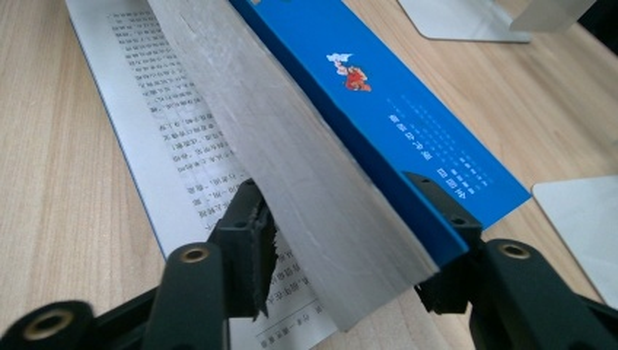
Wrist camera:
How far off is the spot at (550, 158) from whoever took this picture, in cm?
22.8 cm.
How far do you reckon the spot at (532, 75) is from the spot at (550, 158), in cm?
10.3 cm.
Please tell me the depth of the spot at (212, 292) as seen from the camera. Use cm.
5.8 cm.
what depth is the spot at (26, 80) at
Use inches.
6.8 in.
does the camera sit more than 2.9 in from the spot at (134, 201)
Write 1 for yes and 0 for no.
1
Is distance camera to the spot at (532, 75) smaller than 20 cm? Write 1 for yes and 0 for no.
0
